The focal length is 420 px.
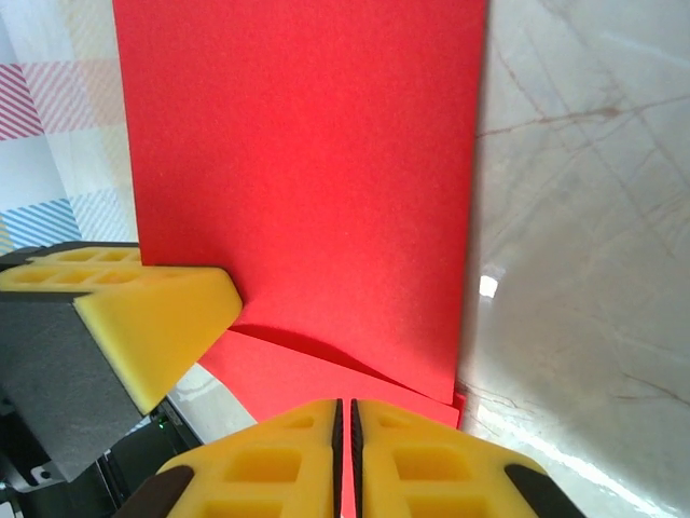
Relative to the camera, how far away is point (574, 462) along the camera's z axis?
87mm

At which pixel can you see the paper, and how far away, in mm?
(314, 174), 104 mm

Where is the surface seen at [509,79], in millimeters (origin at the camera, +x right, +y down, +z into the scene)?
(29, -31, 72)

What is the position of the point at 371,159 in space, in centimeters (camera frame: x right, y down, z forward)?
(0.7, -2.3, 9.4)

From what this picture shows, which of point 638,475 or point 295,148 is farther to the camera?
point 295,148

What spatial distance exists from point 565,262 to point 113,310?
10.1 centimetres

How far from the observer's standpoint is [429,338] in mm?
103

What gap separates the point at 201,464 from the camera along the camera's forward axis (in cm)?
6.4

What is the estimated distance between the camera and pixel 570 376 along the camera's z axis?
81 mm

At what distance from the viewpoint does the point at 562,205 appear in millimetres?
72

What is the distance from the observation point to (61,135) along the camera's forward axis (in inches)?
17.10

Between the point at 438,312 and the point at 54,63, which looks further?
the point at 54,63

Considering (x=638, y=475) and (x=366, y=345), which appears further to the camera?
(x=366, y=345)

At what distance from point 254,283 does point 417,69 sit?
77 mm

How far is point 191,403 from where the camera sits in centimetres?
37.3

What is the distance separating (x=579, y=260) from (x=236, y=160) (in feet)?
0.27

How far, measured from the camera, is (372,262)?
10.5 cm

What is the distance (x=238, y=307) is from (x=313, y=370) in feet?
0.10
